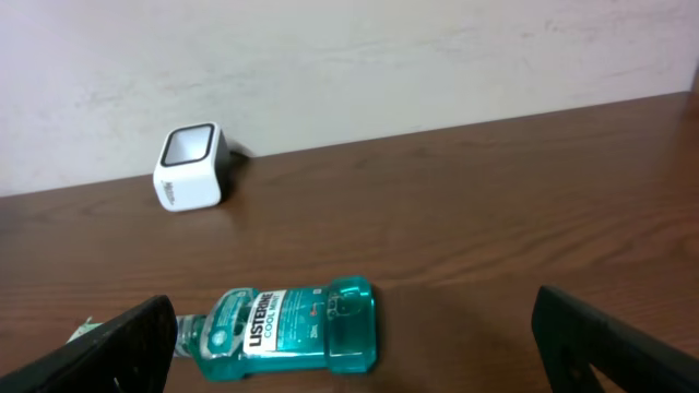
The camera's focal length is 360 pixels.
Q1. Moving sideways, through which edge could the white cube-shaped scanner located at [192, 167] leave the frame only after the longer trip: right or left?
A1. Right

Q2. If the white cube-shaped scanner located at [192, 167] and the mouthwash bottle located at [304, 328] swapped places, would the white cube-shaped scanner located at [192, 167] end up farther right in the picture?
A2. Yes

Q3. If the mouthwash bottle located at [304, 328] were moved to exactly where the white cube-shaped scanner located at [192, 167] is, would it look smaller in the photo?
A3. Yes

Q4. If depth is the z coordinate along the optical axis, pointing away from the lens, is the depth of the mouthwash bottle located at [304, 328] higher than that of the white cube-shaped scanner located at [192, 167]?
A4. No

